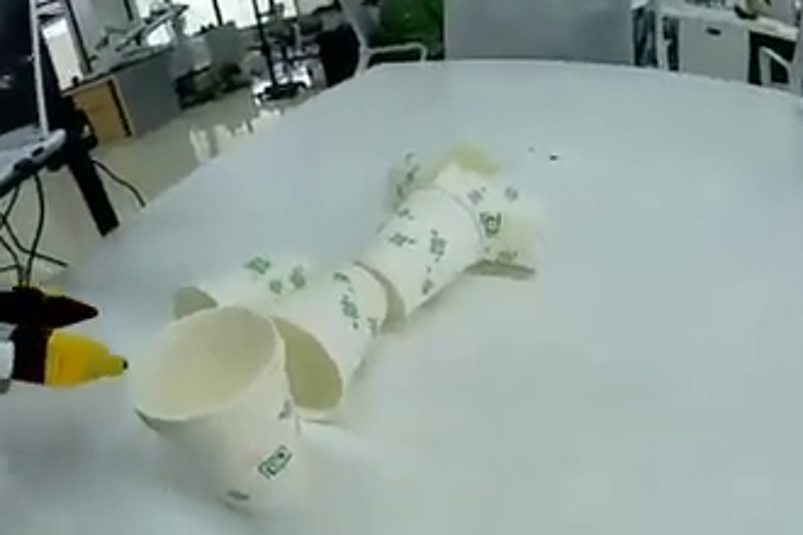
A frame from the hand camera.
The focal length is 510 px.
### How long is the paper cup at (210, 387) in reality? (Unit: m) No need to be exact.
~0.10 meters

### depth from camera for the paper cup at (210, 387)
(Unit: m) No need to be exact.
~0.24 meters

